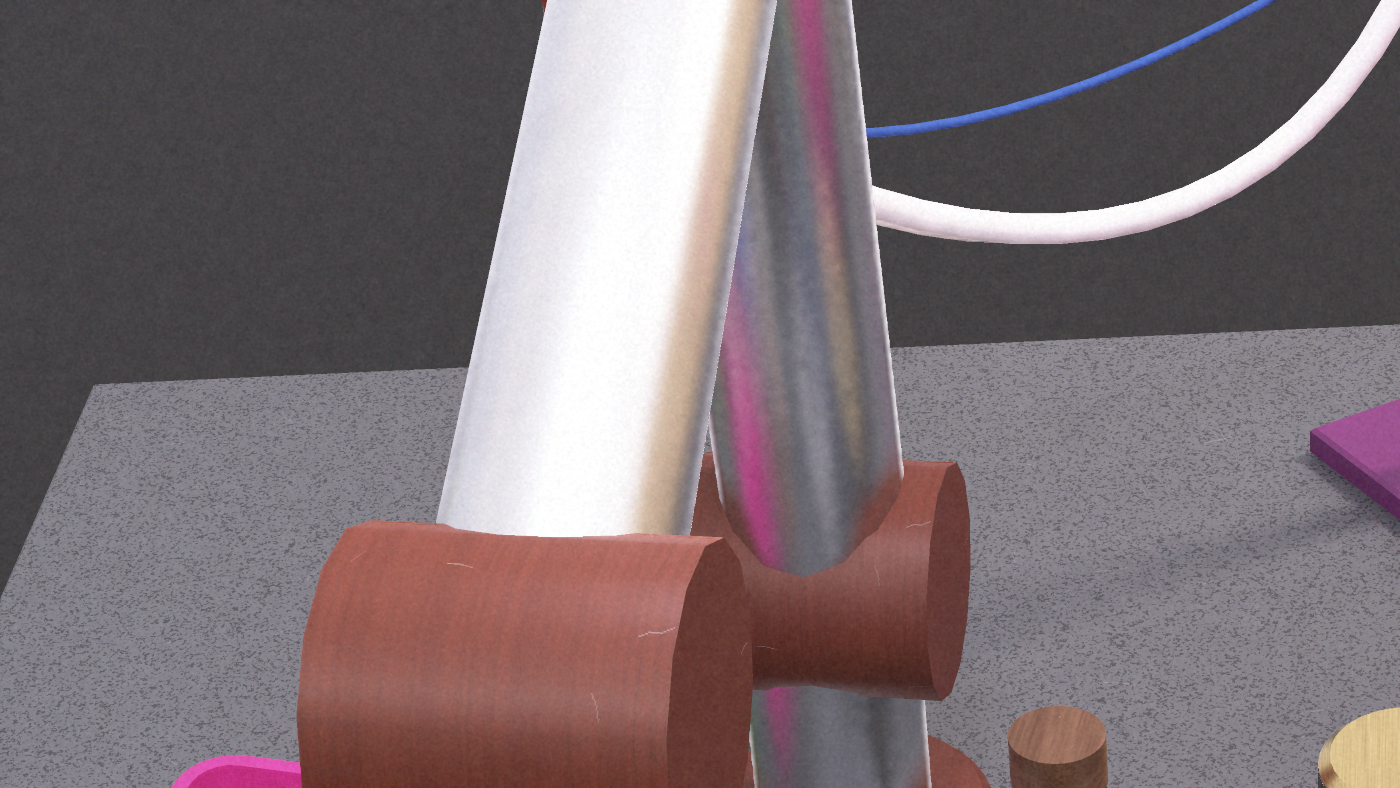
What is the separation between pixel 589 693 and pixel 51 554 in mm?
847

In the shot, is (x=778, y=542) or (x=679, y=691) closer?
(x=679, y=691)

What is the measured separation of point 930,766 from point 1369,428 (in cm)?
33.9

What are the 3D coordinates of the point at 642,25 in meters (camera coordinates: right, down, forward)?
(-0.016, -0.105, 1.013)

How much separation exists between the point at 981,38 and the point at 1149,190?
37.9 cm

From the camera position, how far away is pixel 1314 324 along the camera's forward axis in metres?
2.970

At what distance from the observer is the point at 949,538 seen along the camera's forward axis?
1.321m

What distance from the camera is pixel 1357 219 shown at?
10.241 ft

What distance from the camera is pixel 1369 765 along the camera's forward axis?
1.235 m

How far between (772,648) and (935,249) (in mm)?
1866

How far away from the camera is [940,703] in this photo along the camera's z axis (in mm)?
1501

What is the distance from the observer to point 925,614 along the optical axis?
128.3cm

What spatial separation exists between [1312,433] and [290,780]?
20.70 inches

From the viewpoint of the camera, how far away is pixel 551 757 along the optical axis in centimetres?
87.7

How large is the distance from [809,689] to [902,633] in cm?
5.3

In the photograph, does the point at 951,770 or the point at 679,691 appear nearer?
the point at 679,691

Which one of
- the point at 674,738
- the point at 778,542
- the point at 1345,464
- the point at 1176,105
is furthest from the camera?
the point at 1176,105

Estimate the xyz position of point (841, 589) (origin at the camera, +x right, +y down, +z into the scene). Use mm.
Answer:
(51, 71, 1288)

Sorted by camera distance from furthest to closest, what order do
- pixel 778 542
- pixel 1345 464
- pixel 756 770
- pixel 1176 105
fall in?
pixel 1176 105 > pixel 1345 464 > pixel 756 770 > pixel 778 542

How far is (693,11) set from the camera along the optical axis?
102.0 centimetres

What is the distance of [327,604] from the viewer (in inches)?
35.37

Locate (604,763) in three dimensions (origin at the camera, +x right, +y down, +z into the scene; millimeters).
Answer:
(-23, 91, 874)
